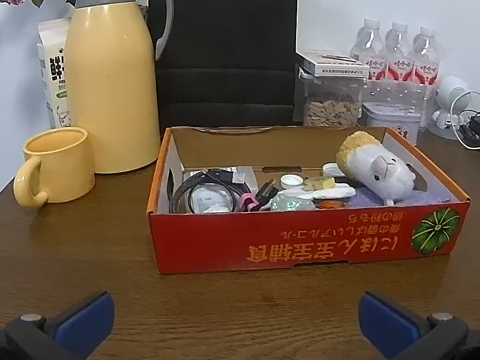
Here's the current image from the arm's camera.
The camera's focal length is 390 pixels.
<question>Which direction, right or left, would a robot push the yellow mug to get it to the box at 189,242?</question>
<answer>Right.</answer>
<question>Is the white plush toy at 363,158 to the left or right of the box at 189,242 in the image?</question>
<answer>Right.</answer>
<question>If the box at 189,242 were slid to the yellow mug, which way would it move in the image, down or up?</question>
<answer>Up.</answer>
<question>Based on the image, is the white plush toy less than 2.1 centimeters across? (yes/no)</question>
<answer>No.</answer>
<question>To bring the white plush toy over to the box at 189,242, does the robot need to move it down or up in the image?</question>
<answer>Down.</answer>
